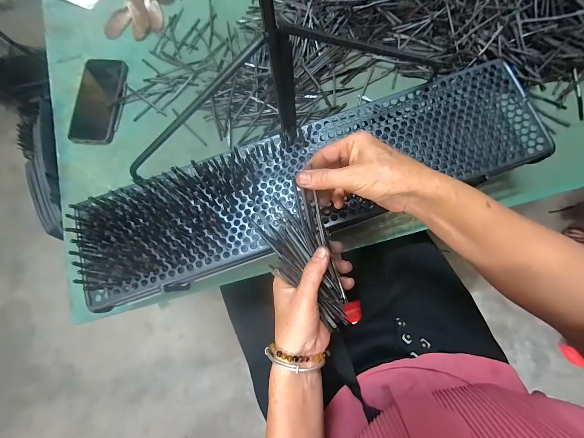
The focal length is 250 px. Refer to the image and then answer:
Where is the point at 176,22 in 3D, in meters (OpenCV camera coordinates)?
(-0.222, -0.379, 0.491)

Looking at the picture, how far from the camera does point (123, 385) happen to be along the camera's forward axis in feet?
3.124

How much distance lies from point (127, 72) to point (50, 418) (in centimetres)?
131.0

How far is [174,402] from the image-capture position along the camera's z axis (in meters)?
0.945

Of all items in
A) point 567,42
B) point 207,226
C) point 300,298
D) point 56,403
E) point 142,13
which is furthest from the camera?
point 56,403

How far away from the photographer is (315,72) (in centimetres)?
44.2

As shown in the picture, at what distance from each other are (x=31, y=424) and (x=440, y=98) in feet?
5.376

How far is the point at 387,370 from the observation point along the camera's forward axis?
359 millimetres

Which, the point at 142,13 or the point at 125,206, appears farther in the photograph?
the point at 142,13

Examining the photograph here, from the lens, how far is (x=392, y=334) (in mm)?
389

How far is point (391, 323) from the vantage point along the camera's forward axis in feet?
1.307

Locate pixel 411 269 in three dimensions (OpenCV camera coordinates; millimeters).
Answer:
(195, 83, 416)

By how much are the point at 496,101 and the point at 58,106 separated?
70.0 cm

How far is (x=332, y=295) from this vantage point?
276mm

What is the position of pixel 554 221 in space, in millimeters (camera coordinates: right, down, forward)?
(986, 9, 956)

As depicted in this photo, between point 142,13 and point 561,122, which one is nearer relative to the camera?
point 561,122

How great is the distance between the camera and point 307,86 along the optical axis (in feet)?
1.443

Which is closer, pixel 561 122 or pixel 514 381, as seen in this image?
pixel 514 381

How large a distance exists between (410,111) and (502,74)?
133mm

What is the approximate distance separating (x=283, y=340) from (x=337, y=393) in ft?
0.652

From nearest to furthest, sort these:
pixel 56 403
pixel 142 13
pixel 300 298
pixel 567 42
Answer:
pixel 300 298 → pixel 567 42 → pixel 142 13 → pixel 56 403

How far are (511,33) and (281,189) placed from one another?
451 millimetres

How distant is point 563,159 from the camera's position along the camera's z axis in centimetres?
39.8
